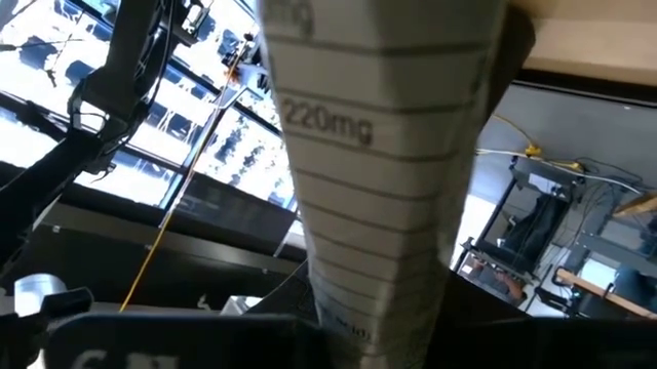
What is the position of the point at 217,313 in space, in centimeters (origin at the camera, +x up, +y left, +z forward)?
(-146.7, 134.3, 387.9)

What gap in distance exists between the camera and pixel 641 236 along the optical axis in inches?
95.91

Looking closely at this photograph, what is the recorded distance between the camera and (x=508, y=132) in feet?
8.540

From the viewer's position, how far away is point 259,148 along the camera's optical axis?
3.557 metres

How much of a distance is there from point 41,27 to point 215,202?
6.291ft

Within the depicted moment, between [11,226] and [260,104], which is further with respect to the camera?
[260,104]

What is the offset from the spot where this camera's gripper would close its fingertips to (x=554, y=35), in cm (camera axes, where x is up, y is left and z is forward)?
(19.9, -25.2, 27.6)

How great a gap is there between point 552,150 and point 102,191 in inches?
146.38

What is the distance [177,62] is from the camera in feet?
9.402

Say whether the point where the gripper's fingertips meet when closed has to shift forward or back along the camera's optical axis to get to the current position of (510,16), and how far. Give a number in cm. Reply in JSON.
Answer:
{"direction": "forward", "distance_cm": 25.9}

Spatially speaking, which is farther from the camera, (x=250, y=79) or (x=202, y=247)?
(x=202, y=247)

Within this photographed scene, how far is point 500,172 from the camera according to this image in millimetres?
3471

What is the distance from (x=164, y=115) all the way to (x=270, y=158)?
3.697 ft

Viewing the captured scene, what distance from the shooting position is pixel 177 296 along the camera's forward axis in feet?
11.593

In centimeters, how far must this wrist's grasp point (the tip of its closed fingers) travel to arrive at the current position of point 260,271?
411.3

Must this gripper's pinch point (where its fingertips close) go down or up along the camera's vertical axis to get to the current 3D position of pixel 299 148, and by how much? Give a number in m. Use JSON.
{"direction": "up", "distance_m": 0.025}

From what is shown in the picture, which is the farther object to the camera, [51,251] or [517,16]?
[51,251]

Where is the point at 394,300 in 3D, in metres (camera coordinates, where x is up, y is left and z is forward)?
(-0.021, -0.012, 0.062)

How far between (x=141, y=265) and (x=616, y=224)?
420.5 cm

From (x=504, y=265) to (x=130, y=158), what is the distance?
334.9 centimetres

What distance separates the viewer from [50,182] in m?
0.422

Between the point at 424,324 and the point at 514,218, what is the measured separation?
12.518 ft

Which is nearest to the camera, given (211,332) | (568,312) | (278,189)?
(211,332)

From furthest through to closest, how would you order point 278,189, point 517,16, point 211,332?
1. point 278,189
2. point 517,16
3. point 211,332

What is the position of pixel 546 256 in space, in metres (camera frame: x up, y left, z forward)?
(-0.597, -1.874, 2.867)

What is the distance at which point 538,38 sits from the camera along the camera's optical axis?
404mm

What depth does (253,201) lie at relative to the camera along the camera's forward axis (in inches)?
146.20
